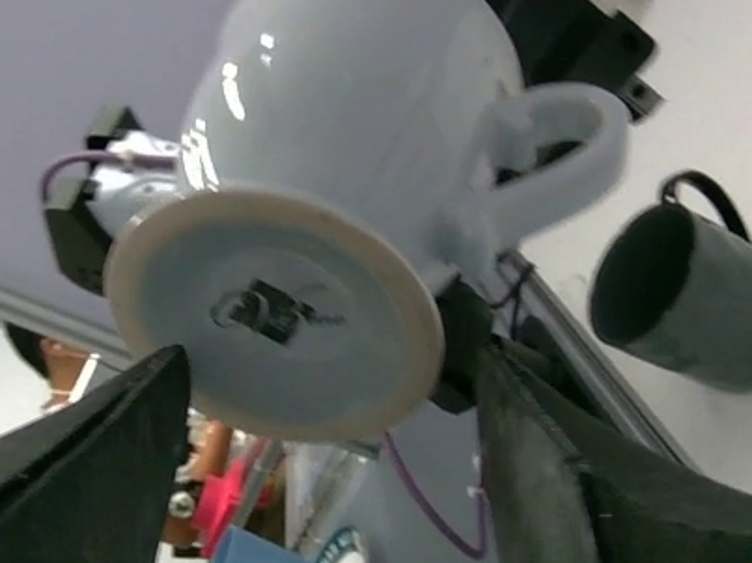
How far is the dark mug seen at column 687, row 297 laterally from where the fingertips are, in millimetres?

right: 175 mm

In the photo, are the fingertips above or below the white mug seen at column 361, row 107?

below

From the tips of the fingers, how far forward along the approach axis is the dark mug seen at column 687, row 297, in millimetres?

152 mm

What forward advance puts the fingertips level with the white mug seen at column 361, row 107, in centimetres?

3.8 cm

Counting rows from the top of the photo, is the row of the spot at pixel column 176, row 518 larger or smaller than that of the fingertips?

larger

